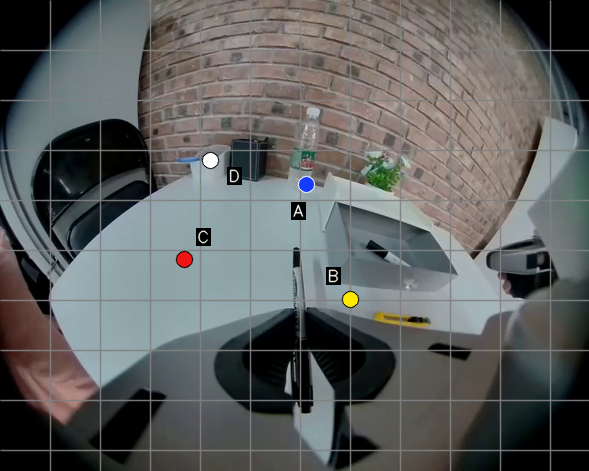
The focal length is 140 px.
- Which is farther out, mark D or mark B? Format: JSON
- {"value": "mark D"}
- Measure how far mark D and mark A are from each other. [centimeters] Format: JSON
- {"value_cm": 29.2}
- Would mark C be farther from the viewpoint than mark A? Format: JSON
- {"value": false}
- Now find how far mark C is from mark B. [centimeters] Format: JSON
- {"value_cm": 23.0}
